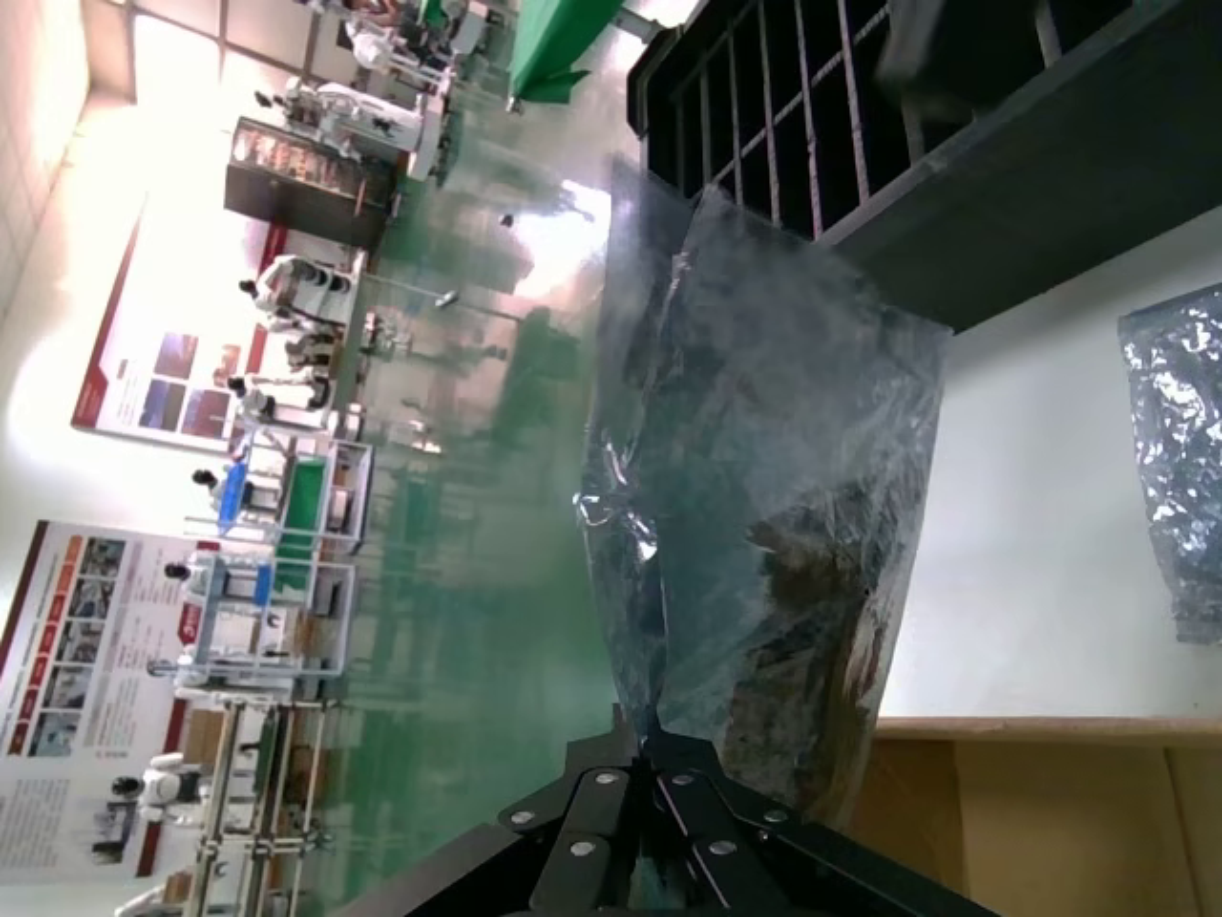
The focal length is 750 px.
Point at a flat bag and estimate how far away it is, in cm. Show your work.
Location: (1175, 461)
Edges: (1170, 300), (1170, 591)
Size in the image = 591 - 300 = 291 px
Actual size ≈ 14.4 cm
Distance = focal length · actual size / size in the image = 750 · 14.4 / 291 = 37.1 cm
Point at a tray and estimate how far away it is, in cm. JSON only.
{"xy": [917, 134], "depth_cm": 42.8}
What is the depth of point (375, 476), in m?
6.69
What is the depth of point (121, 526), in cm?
654.2
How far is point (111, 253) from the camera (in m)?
6.94
